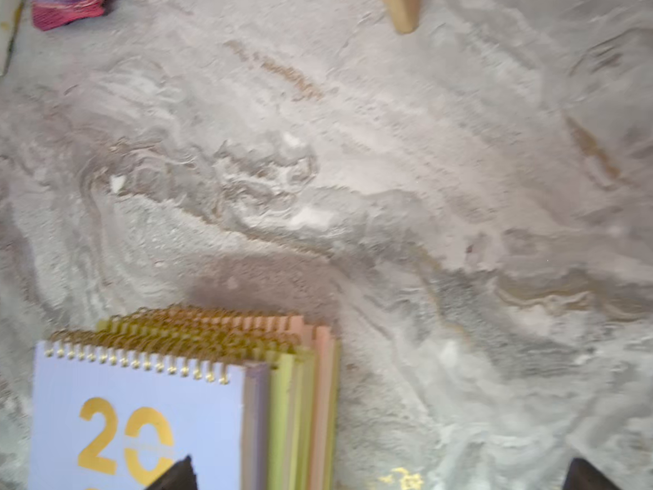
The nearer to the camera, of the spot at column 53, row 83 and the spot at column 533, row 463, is the spot at column 533, row 463.
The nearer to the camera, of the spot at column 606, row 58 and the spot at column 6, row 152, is the spot at column 606, row 58.
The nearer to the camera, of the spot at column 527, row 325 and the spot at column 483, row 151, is the spot at column 527, row 325.
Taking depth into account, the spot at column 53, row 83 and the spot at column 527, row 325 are 55.3 cm apart.
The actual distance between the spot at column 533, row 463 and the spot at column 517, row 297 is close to 8.6 cm.
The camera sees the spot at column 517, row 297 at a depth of 20.8 cm.
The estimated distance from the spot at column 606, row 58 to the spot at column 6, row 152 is 61.6 cm.
